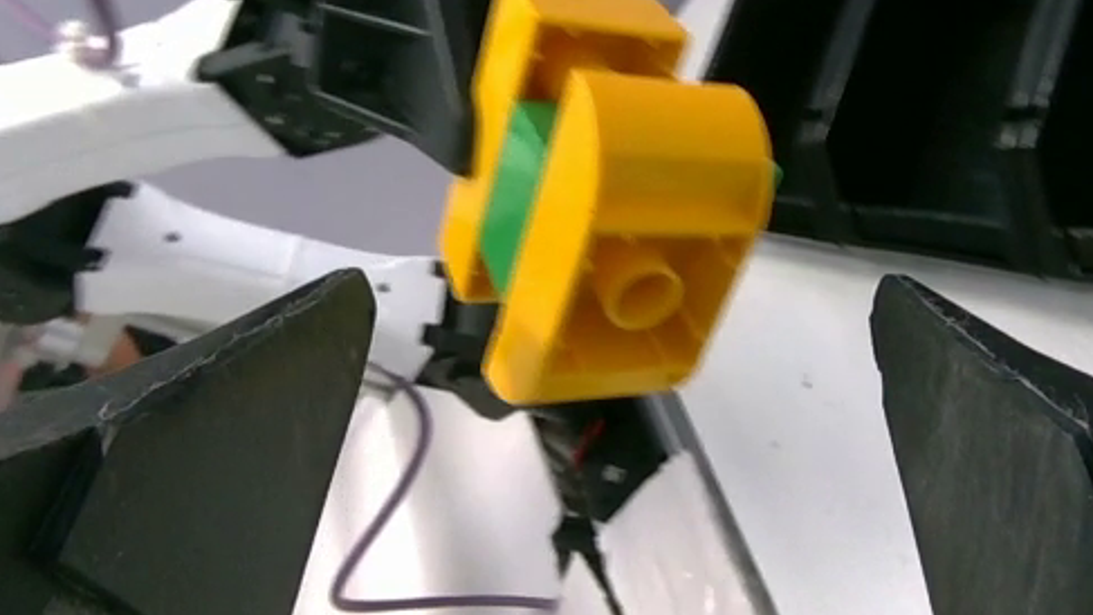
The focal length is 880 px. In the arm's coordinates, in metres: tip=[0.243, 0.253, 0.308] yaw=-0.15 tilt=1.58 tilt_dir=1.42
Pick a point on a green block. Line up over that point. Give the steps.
Green block: pixel (530, 129)
Spot straight below the gripper: (618, 288)
Gap right in the image ≈ 0.004 m
Gap up in the image ≈ 0.019 m
Image right, in the arm's axes = (cos(yaw), sin(yaw)) = (cos(-0.15), sin(-0.15)) = (0.989, -0.149)
Image up, in the arm's axes = (-sin(yaw), cos(yaw)) = (0.149, 0.989)
Move = gap right · image right + gap up · image up = 0.004 · (0.989, -0.149) + 0.019 · (0.149, 0.989) = (0.007, 0.018) m
Target = tip + move = (0.243, 0.253) + (0.007, 0.018) = (0.250, 0.271) m
Distance to move = √(0.007² + 0.018²) = 0.019 m
Already lined up (within 0.02 m)? 0.019 < 0.02, so yes
